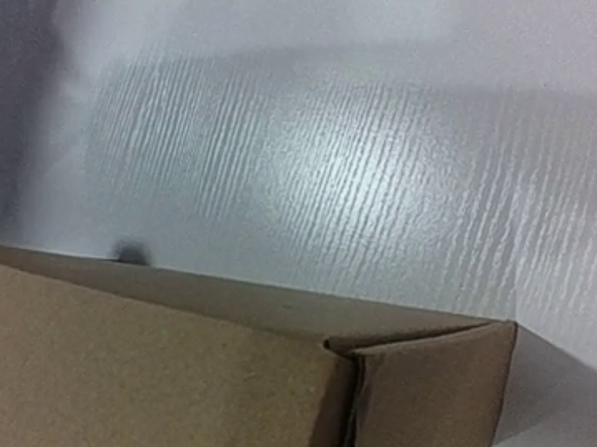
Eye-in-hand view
Can you tell if pixel column 474, row 102 is more than 200 mm away from the camera? Reply YES or NO. -> YES
whether pixel column 238, row 334 is farther from the viewer than pixel column 298, row 5
Reply YES or NO. -> NO
Say the depth of pixel column 47, row 34. -> It's roughly 456 mm from the lens.
If you measured straight from pixel column 47, row 34 to pixel column 474, row 102 with a ruler, what would you get? -> Around 379 mm, point to point.
Pixel column 243, row 374 is how far from the camera? -> The camera is 94 mm from pixel column 243, row 374.
How far do you reckon pixel column 40, row 434 is from pixel column 378, row 341? -> approx 78 mm
distance camera pixel column 378, row 341 -> Close to 103 mm.
